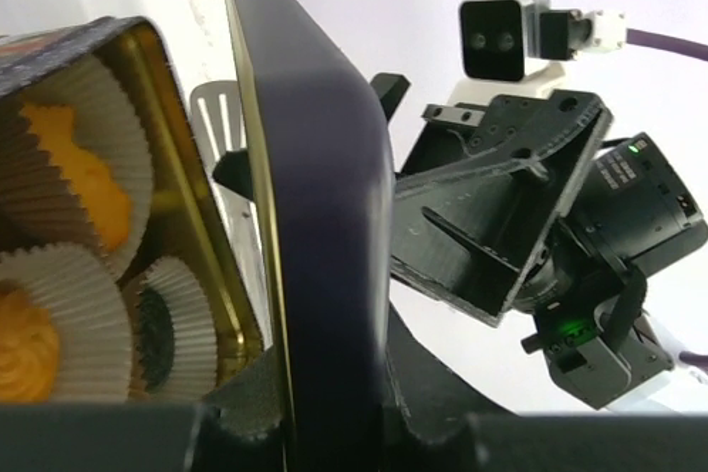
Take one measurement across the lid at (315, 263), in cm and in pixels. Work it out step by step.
Actual size ≈ 1.4 cm
Edge pixels: (266, 269), (386, 255)
Apparent size = √((386 - 266)² + (269 - 255)²) = 121 px
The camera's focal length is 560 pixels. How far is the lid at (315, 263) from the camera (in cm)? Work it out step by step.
Distance = focal length × actual size / apparent size = 560 × 1.4 / 121 = 6.5 cm
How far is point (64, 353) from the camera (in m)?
0.19
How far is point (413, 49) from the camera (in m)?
0.58
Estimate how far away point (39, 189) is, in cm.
17.6
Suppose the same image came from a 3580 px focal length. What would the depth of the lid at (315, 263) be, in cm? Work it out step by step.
Distance = focal length × actual size / apparent size = 3580 × 1.4 / 121 = 41.4 cm
